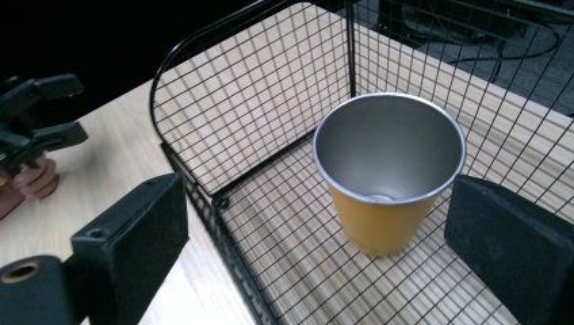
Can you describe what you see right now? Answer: I see a yellow cup with a silvery inside standing in a black wire basket on a light wooden table, with my dark gripper fingers on either side and part of another gripper and some fingers at the left.
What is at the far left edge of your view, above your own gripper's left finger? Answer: Another black gripper and someone's fingers
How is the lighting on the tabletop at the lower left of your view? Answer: Bright, with a washed-out patch
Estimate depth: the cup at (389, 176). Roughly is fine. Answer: 0.26 meters
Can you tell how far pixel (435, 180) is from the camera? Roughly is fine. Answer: 0.21 meters
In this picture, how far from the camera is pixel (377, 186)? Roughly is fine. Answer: 0.27 meters
